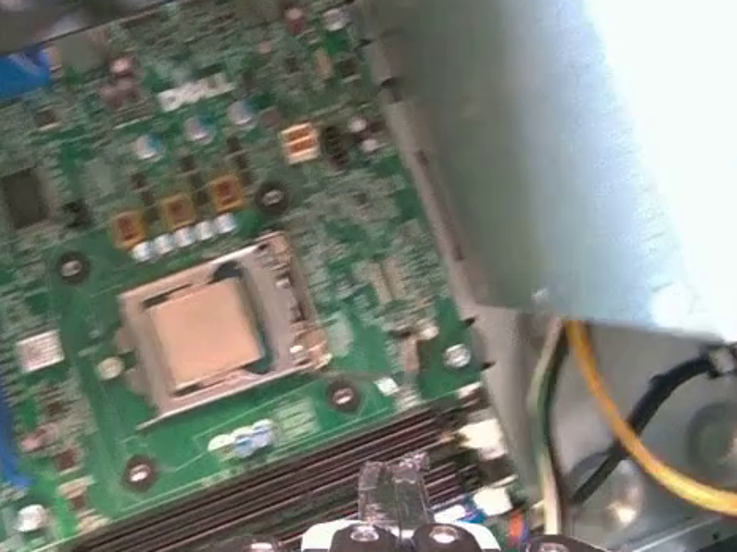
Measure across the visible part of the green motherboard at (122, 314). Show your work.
Physical span ≈ 15.6 cm
Endpoints: (38, 90), (192, 499)
Span in the image = √((192 - 38)² + (499 - 90)²) = 437 px
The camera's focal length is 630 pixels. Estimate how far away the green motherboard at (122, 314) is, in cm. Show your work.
Distance from the camera = focal length · physical span / span in the image = 630 · 15.6 / 437 = 22.5 cm
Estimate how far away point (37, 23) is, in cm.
17.4
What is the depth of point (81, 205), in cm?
22.0
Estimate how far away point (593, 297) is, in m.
0.130
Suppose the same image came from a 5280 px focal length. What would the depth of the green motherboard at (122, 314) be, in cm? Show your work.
Distance from the camera = focal length · physical span / span in the image = 5280 · 15.6 / 437 = 188.5 cm
